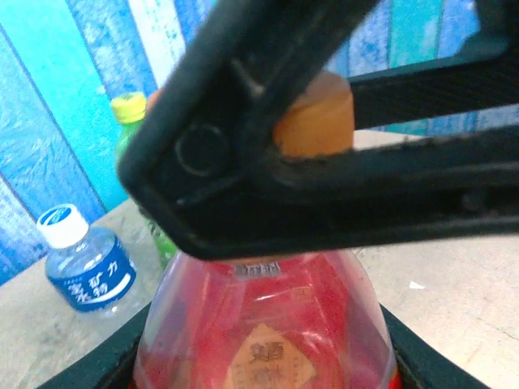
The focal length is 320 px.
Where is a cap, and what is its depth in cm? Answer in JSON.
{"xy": [62, 224], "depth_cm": 24.2}
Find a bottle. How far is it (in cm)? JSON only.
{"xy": [89, 265], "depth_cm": 25.7}
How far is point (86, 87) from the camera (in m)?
0.49
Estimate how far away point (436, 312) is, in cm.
30.2
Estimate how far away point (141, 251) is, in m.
0.44
